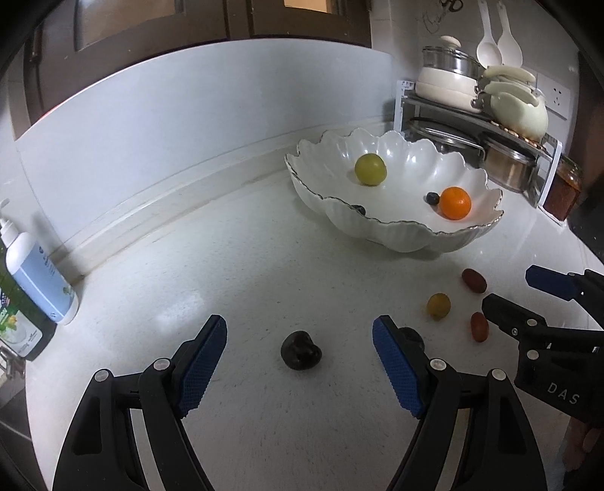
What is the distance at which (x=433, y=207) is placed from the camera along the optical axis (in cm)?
27.8

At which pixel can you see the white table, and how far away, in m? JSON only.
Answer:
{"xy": [234, 264], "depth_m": 0.241}

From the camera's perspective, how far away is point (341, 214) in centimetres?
19.3

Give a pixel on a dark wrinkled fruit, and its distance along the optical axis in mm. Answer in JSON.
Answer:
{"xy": [300, 351], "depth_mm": 149}

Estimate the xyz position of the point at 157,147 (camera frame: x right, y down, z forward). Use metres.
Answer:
(-0.197, -0.151, 0.254)

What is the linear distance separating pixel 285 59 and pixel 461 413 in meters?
0.50

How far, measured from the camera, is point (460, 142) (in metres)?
0.38

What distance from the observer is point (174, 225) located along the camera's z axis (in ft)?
1.01

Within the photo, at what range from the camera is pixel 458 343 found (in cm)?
15.4

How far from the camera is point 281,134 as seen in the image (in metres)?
0.37

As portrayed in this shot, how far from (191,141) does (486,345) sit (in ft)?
1.41

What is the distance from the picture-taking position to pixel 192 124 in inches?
10.53

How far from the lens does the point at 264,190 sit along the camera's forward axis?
0.35 meters

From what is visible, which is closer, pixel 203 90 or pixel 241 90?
pixel 203 90

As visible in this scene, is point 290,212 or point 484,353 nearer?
point 484,353

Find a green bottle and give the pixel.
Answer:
[22, 324]

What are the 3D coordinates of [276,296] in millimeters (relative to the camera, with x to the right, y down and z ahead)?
(-21, 36, 209)

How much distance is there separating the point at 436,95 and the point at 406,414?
0.55 metres

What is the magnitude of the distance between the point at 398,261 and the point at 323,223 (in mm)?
101

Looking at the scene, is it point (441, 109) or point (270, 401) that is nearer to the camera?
point (270, 401)
